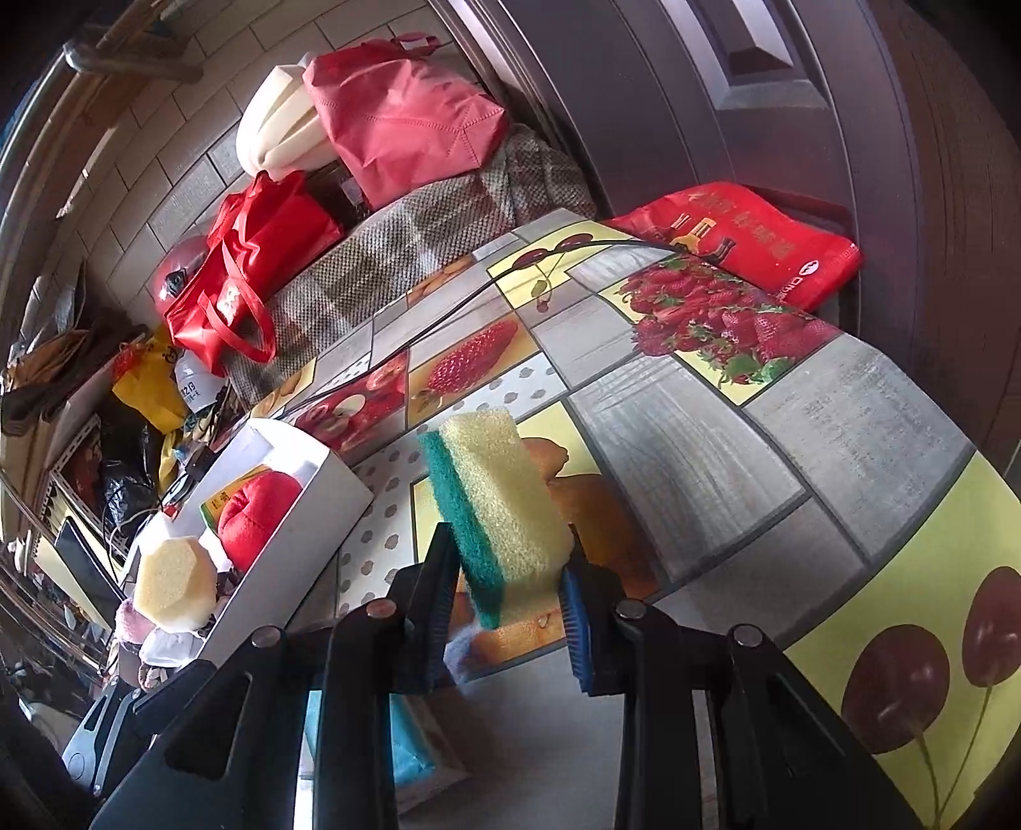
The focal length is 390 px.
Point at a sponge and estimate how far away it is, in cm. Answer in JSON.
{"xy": [515, 543], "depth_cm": 9.7}
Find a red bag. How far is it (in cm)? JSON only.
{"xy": [406, 122], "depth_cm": 42.3}
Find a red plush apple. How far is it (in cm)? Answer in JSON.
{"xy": [263, 500], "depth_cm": 20.0}
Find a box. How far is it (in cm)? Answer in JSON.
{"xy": [331, 502], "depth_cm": 20.4}
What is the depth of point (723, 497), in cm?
12.2
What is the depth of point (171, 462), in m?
0.75
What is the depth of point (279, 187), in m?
0.50
